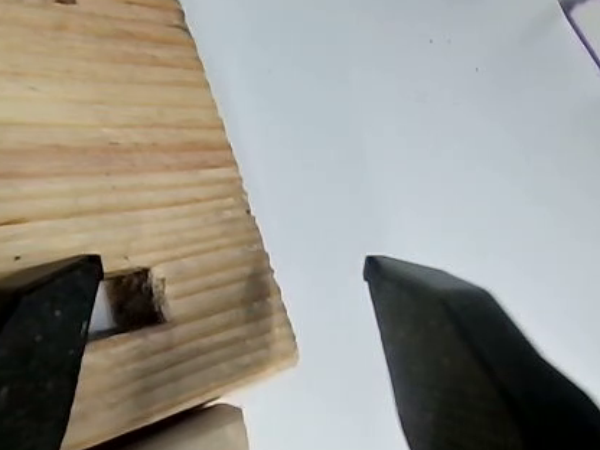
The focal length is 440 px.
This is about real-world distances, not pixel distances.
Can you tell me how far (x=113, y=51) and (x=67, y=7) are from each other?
17 mm

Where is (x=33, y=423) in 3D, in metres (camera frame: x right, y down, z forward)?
(-0.043, 0.032, 0.065)

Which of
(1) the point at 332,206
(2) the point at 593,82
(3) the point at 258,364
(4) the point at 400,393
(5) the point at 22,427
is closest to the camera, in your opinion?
(5) the point at 22,427

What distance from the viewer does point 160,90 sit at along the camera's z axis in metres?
0.127

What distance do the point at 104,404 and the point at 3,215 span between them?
0.047 metres

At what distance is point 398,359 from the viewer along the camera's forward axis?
0.284 ft

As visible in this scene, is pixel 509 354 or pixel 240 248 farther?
pixel 240 248

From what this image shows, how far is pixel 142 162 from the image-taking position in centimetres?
11.4

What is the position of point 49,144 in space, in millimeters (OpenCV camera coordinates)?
(-61, -20, 101)

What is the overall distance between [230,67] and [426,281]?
0.377ft

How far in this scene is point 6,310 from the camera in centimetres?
6.2

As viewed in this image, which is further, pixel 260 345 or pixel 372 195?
pixel 372 195

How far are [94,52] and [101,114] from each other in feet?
0.068

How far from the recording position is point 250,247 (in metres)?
0.124

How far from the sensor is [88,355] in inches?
3.51

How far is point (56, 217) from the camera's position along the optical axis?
96mm

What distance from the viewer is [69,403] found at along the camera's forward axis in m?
0.077

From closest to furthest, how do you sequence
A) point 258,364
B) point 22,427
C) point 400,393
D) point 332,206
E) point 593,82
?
1. point 22,427
2. point 400,393
3. point 258,364
4. point 332,206
5. point 593,82

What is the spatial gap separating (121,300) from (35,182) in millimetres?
34

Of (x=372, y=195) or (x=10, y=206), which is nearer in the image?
(x=10, y=206)

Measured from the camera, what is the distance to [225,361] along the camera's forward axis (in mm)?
107

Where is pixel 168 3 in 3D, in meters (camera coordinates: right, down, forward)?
(-0.043, -0.073, 0.143)
